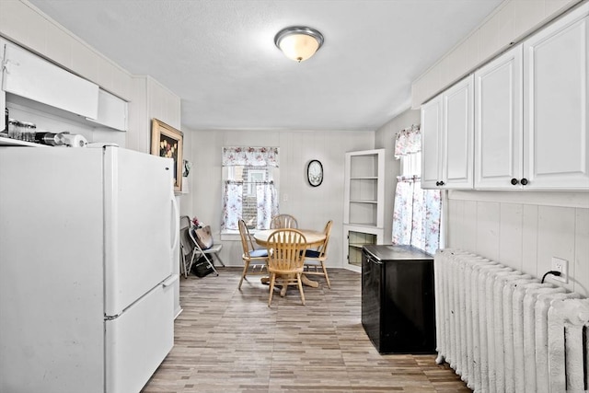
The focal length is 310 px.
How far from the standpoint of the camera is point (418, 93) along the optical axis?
2711mm

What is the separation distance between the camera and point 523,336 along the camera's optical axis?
1.53 meters

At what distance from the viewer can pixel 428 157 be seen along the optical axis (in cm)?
254

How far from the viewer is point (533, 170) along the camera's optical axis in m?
1.42

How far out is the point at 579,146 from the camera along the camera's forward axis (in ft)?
3.88

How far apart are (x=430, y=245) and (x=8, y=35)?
140 inches

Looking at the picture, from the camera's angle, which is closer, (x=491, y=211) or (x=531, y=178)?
(x=531, y=178)

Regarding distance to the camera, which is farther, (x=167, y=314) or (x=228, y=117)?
(x=228, y=117)

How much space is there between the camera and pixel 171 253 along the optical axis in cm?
249

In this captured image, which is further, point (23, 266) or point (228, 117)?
point (228, 117)

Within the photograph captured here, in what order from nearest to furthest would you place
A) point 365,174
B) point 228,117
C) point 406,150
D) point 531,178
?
1. point 531,178
2. point 406,150
3. point 228,117
4. point 365,174

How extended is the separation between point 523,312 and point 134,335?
2.20 m

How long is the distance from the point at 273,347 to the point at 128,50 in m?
2.65

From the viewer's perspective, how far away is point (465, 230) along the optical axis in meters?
2.44

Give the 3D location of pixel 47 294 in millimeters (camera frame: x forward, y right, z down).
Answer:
(1720, -1381, 545)

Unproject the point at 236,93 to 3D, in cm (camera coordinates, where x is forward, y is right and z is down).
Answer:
(331, -62, -111)

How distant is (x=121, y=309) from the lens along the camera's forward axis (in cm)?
180

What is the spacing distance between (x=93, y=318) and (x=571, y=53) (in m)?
2.60

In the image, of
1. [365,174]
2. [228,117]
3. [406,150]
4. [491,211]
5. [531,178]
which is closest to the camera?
[531,178]

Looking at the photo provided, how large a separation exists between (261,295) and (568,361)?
3.13m

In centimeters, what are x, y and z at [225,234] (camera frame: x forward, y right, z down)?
(533, -120, 65)

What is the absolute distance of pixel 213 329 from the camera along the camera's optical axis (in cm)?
301

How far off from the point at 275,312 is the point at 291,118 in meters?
2.64
